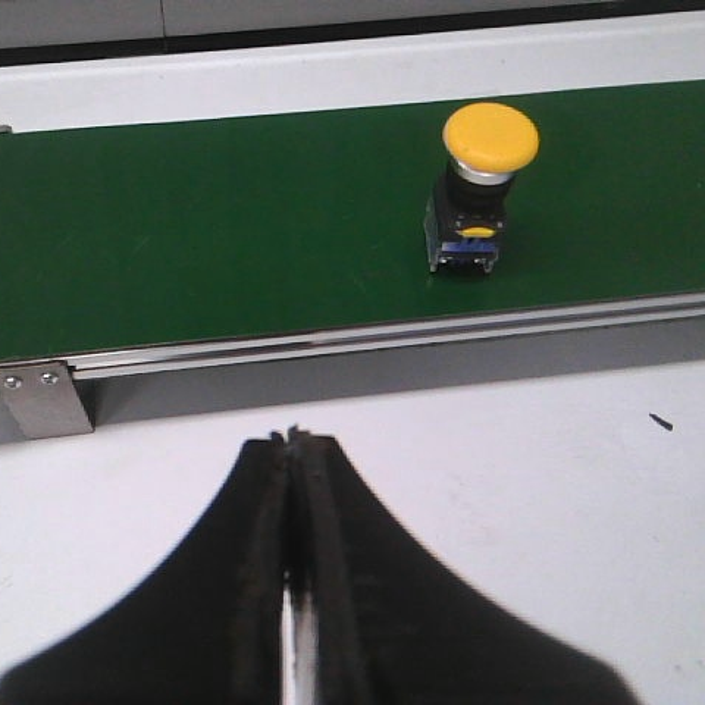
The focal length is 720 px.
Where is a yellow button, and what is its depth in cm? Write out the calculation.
Pixel: (491, 138)
Opposite edges: (444, 138), (538, 138)
Span in pixels = 538 - 444 = 94 px
True span ≈ 3.9 cm
Depth = focal length * true span / span in pixels = 720 * 3.9 / 94 = 29.9 cm
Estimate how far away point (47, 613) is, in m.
0.32
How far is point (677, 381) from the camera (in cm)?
39.8
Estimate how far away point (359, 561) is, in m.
0.08
